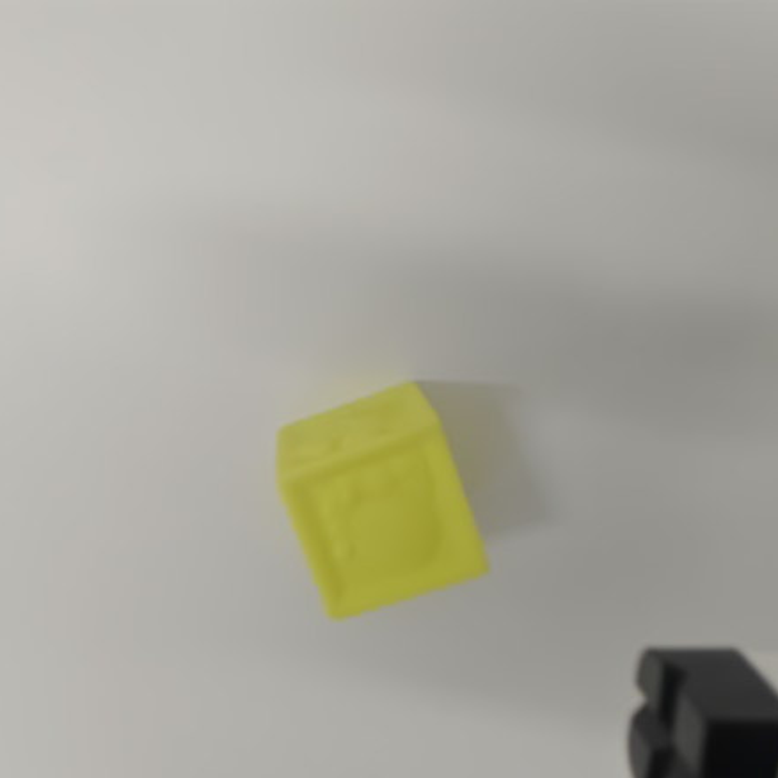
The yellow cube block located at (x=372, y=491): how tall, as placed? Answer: 4.9 centimetres
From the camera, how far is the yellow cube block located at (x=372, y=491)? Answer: 28.3 centimetres
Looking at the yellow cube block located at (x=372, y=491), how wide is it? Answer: 5.3 centimetres
